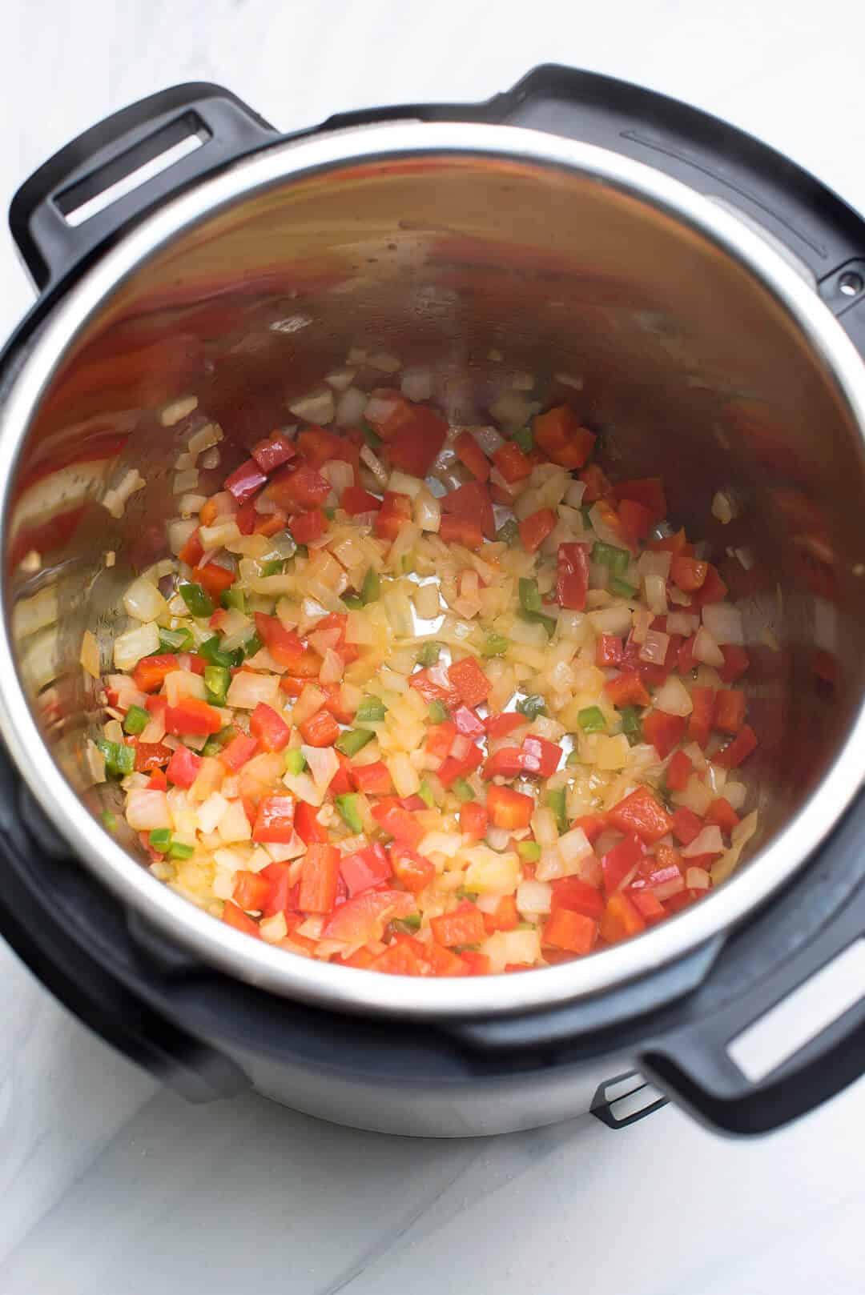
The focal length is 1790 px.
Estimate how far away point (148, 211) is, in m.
0.464
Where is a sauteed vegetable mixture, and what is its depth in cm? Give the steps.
Pixel: (429, 697)
Opposite edges: (87, 640), (741, 764)
Span in pixels = √((741 - 87)² + (764 - 640)²) = 666 px
Real span ≈ 20.8 cm
Distance = focal length × real span / span in pixels = 1790 × 20.8 / 666 = 55.9 cm
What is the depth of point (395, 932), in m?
0.527
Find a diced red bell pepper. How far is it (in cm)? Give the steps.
Pixel: (368, 915)
Opposite edges: (322, 932), (412, 899)
Span in pixels = √((412 - 322)² + (932 - 899)²) = 96 px
Real span ≈ 2.8 cm
Distance = focal length × real span / span in pixels = 1790 × 2.8 / 96 = 52.2 cm
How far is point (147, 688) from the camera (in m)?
0.555
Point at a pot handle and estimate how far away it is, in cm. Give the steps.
Pixel: (115, 159)
Opposite edges: (17, 242), (240, 100)
Span in pixels = √((240 - 17)² + (242 - 100)²) = 264 px
Real span ≈ 6.9 cm
Distance = focal length × real span / span in pixels = 1790 × 6.9 / 264 = 46.8 cm
